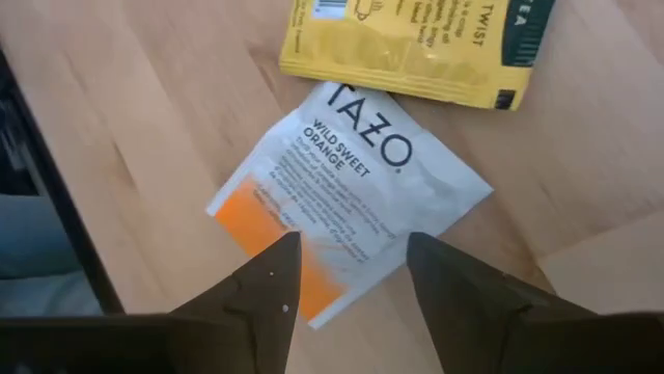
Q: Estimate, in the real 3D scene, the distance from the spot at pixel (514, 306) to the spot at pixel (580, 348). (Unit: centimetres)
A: 1.5 centimetres.
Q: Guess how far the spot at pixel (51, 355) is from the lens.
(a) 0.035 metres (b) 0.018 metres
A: a
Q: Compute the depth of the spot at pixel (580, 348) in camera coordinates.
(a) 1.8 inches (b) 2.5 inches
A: a
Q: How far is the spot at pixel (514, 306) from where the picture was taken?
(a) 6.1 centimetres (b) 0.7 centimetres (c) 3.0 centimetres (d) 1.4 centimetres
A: a
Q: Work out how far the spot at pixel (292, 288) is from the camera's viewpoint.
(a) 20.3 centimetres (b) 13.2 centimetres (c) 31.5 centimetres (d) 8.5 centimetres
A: d
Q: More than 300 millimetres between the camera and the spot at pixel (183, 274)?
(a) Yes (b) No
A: b
